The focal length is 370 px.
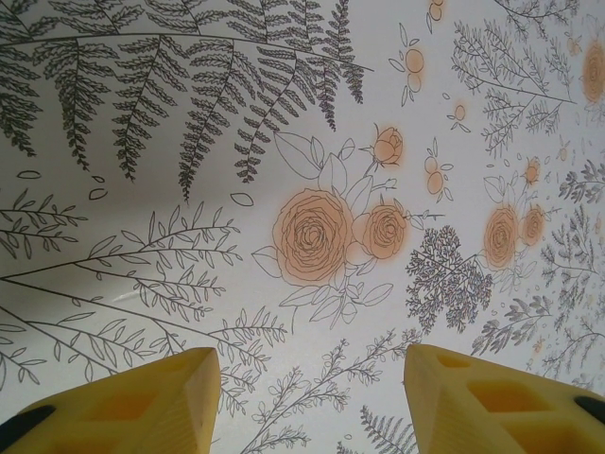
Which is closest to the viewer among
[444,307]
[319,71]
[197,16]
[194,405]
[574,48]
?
[194,405]

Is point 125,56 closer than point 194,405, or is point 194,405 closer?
point 194,405

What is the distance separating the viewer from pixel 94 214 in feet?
0.355

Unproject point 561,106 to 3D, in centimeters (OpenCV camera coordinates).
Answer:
(18.6, -8.8, 26.4)

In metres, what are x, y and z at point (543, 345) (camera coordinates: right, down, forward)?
(0.186, 0.092, 0.286)

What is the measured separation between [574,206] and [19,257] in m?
0.352

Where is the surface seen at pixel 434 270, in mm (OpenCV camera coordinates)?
(70, 23, 200)

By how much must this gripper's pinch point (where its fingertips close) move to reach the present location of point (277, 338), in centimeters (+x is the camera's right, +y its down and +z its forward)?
(-1.3, 1.0, 5.4)

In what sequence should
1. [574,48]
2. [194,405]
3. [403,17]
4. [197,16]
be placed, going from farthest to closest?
[574,48] → [403,17] → [197,16] → [194,405]

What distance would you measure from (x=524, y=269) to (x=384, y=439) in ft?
0.502

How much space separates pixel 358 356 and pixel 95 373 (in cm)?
11.0

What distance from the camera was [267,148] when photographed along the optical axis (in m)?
0.137

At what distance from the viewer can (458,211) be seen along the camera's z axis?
20.7cm

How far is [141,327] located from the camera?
0.118 meters

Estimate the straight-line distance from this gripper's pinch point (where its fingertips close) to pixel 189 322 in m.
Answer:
0.054

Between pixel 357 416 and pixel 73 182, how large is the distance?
15.8 cm

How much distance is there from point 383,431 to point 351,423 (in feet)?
0.084

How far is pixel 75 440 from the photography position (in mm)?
59

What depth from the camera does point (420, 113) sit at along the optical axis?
0.181 m

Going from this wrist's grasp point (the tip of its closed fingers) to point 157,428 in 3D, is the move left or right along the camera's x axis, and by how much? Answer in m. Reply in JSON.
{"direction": "left", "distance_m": 0.026}

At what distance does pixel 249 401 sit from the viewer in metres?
0.144

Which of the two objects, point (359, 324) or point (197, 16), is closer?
point (197, 16)

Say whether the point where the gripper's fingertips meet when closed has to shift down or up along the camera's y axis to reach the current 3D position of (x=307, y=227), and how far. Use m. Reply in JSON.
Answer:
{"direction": "up", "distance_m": 0.034}

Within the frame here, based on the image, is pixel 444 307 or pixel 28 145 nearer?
pixel 28 145

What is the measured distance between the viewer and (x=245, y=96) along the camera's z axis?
0.428 feet

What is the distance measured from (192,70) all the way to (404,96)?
100 millimetres

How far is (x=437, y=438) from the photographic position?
0.073m
